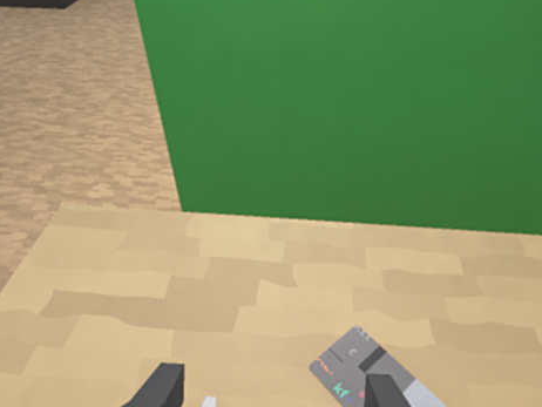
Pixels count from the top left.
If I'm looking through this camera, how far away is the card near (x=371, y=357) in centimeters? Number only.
30

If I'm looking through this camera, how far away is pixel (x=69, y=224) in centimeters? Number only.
40

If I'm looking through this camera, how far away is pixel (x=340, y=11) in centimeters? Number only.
56

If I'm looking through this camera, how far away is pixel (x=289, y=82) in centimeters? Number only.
64

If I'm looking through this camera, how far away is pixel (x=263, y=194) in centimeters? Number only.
82

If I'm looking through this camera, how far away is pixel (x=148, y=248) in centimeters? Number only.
38

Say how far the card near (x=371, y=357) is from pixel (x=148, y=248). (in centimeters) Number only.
22

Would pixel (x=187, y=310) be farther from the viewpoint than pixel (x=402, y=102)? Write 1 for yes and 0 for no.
0

